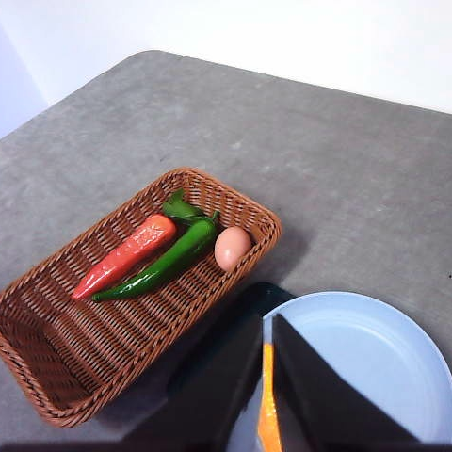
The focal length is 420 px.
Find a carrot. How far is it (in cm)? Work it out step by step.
Pixel: (126, 254)
Edges: (80, 299), (170, 219)
Size in the image = √((170 - 80)² + (299 - 219)²) = 120 px
Physical size ≈ 13.5 cm
Distance from the camera = focal length · physical size / size in the image = 420 · 13.5 / 120 = 47.2 cm
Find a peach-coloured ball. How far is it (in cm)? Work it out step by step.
Pixel: (233, 249)
Edges: (216, 264), (244, 231)
Size in the image = √((244 - 216)² + (264 - 231)²) = 43 px
Physical size ≈ 4.9 cm
Distance from the camera = focal length · physical size / size in the image = 420 · 4.9 / 43 = 47.9 cm
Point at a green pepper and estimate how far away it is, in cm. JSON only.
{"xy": [166, 265], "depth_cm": 47.7}
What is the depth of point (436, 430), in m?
0.351
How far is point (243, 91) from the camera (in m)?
0.807
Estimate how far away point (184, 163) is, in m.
0.678
